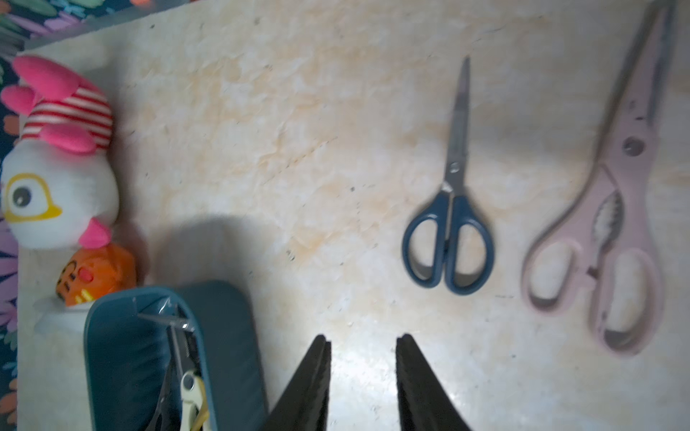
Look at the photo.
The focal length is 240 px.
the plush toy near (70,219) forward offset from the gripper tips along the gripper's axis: 156 mm
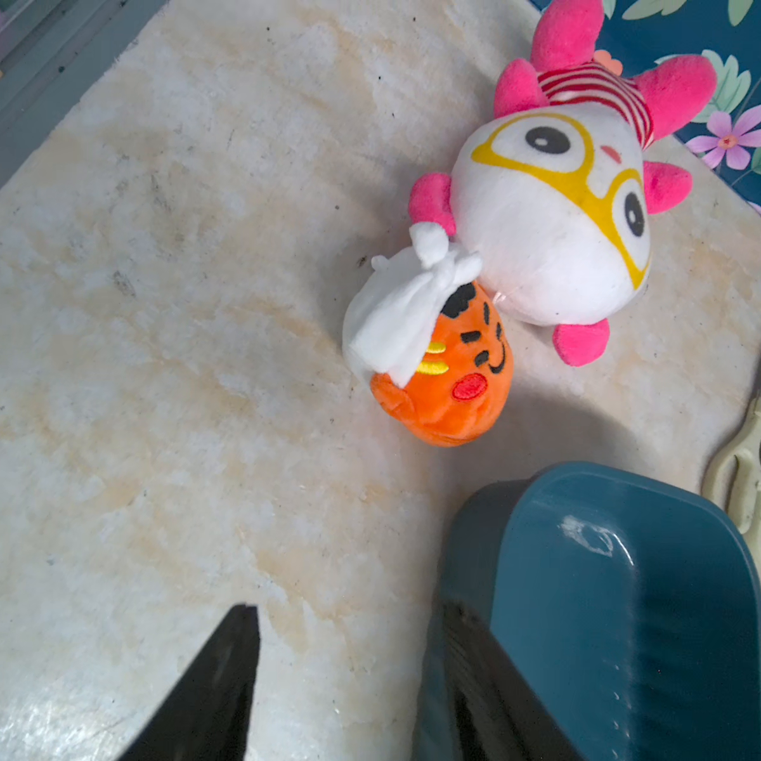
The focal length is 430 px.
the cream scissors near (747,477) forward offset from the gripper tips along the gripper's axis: 189 mm
